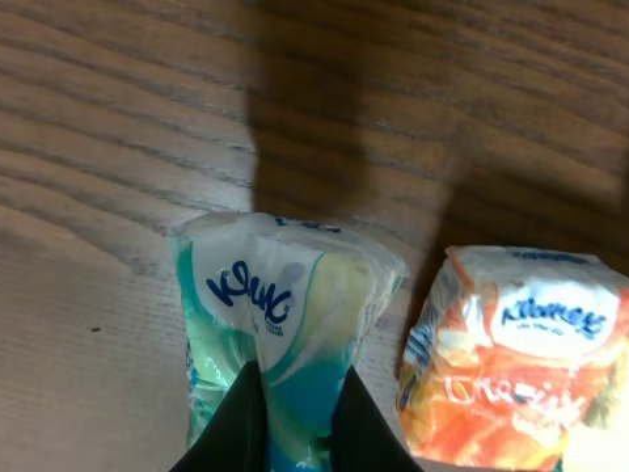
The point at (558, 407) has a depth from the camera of 5.2 in.
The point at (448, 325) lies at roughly 4.8 in from the camera.
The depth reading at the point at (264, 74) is 4.8 in.
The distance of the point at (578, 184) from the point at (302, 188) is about 3.4 in.
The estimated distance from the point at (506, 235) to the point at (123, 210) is 5.0 in.
